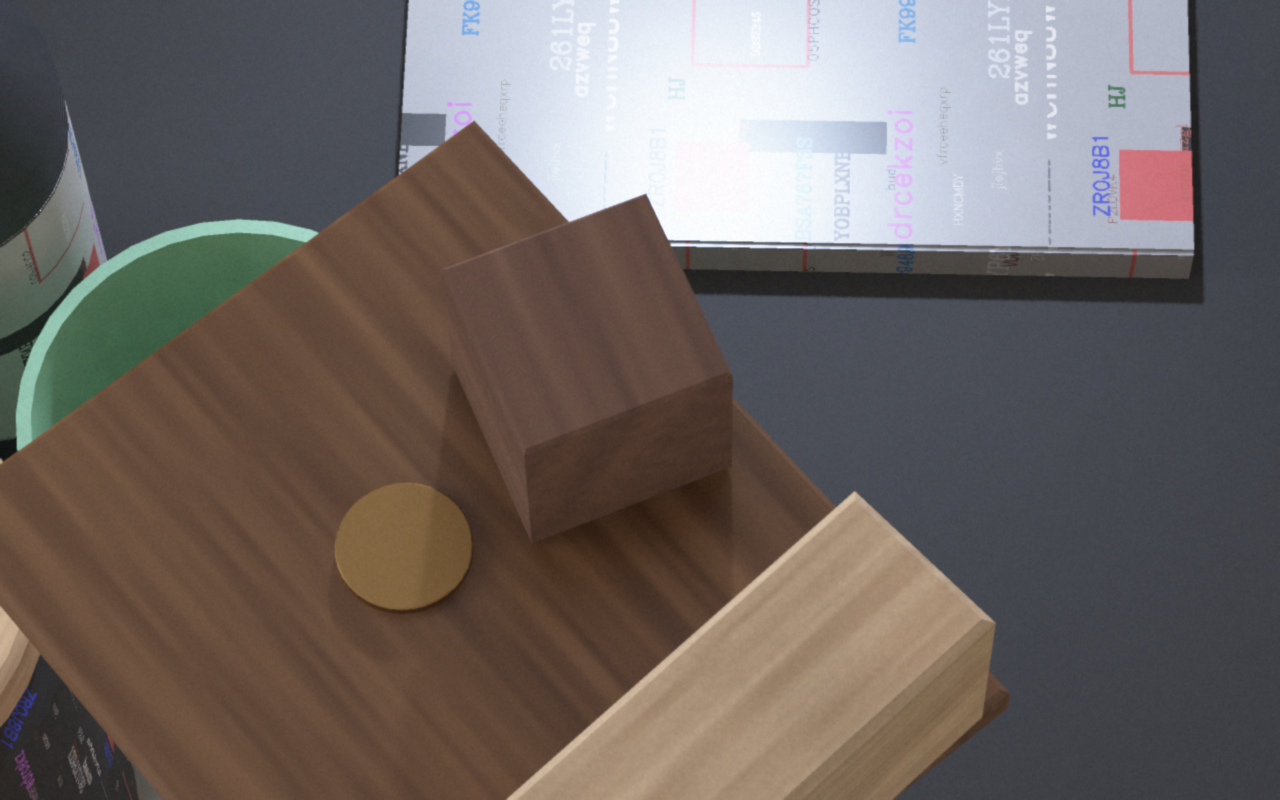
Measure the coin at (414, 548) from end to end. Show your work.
True size ~ 2.0 cm
Edge pixels: (335, 548), (472, 548)
Size in pixels = 472 - 335 = 137 px
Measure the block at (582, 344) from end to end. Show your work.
True size ~ 4.4 cm
Edge pixels: (540, 233), (642, 500)
Size in pixels = sqrt((642 - 540)**2 + (500 - 233)**2) = 286 px
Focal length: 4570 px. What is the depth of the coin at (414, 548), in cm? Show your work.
Distance = focal length * true size / size in pixels = 4570 * 2.0 / 137 = 66.7 cm
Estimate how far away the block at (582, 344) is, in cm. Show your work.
Distance = focal length * true size / size in pixels = 4570 * 4.4 / 286 = 70.3 cm
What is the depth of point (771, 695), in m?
0.62
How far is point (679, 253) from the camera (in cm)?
101.9
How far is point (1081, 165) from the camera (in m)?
1.02
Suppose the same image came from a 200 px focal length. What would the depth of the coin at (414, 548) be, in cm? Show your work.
Distance = focal length * true size / size in pixels = 200 * 2.0 / 137 = 2.9 cm
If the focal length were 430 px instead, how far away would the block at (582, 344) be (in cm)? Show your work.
Distance = focal length * true size / size in pixels = 430 * 4.4 / 286 = 6.6 cm
